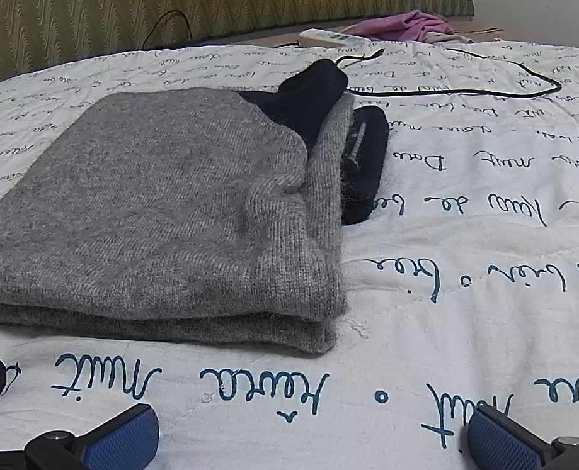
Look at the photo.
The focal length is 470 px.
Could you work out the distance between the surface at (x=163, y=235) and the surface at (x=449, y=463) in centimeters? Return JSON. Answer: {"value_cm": 14.7}
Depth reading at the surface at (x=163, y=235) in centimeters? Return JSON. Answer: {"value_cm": 20.2}
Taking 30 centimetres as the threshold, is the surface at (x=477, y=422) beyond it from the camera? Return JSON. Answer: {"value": false}
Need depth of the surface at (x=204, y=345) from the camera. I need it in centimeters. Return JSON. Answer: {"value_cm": 16.3}
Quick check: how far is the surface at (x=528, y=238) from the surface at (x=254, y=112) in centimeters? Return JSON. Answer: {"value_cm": 17.3}
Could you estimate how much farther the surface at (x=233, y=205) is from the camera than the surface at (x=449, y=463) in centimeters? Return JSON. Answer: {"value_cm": 8.3}
